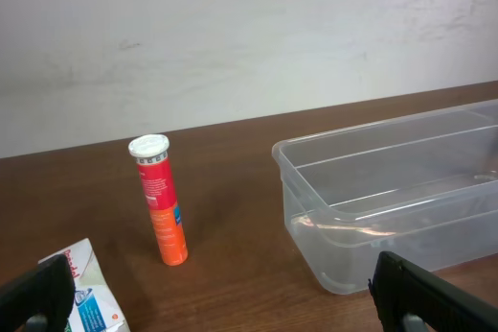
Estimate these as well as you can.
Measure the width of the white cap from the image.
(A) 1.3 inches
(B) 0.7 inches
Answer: (A)
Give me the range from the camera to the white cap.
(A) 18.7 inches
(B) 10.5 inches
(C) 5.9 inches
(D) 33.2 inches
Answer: (B)
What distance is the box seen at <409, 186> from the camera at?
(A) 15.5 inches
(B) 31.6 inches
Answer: (A)
